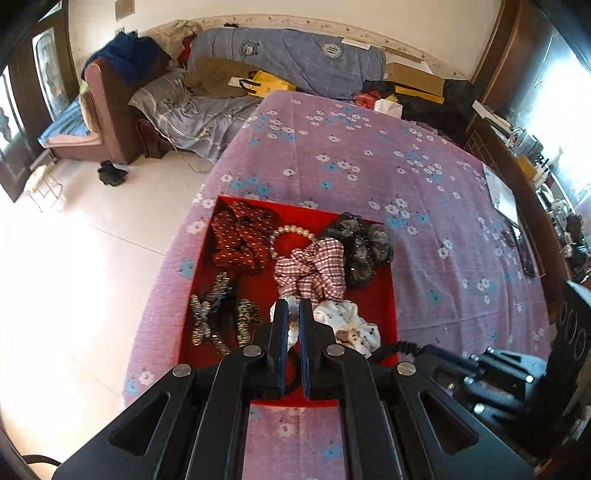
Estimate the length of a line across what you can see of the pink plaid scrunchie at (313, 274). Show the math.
True span ≈ 7.4 cm
Edge pixels: (277, 284), (343, 266)
Span in the image = √((343 − 277)² + (284 − 266)²) = 68 px
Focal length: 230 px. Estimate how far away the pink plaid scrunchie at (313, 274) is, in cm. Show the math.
Distance = focal length × true span ÷ span in the image = 230 × 7.4 ÷ 68 = 25.0 cm
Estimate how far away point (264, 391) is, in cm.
6.6
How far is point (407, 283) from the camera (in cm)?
30.2
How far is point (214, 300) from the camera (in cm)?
20.7
